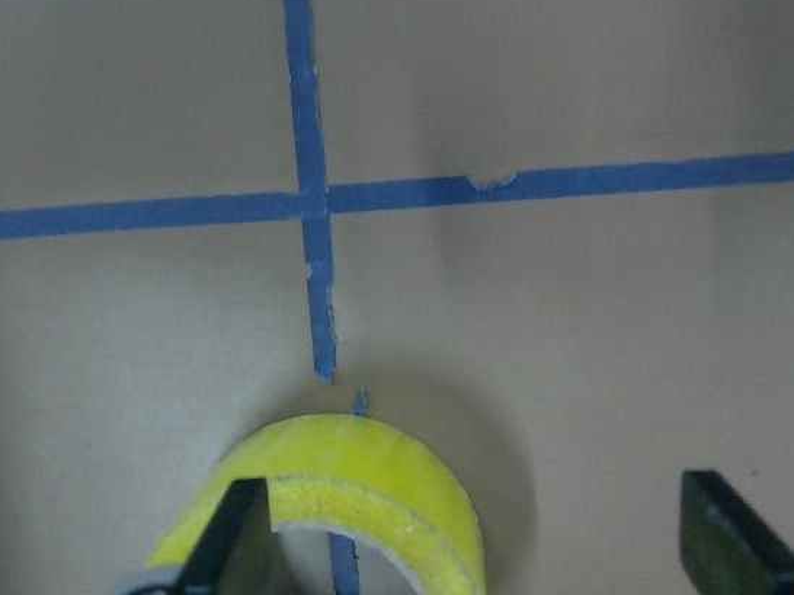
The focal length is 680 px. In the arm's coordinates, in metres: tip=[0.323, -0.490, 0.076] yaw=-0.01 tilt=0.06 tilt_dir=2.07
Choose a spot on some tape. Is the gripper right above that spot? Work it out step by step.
Tape: at (348, 474)
Where the gripper would land: (462, 396)
Gap right in the image ≈ -0.035 m
Gap up in the image ≈ -0.011 m
Image right, in the arm's axes = (cos(yaw), sin(yaw)) = (cos(-0.01), sin(-0.01)) = (1.000, -0.010)
Image up, in the arm's axes = (-sin(yaw), cos(yaw)) = (0.010, 1.000)
Move = gap right * image right + gap up * image up = -0.035 * (1.000, -0.010) + (-0.011) * (0.010, 1.000) = (-0.035, -0.011) m
Goal = tip + move = (0.323, -0.490) + (-0.035, -0.011) = (0.288, -0.501) m
Length of the move = sqrt((-0.035)^2 + (-0.011)^2) = 0.037 m
Lined up (within 0.02 m)? 0.037 >= 0.02, so no
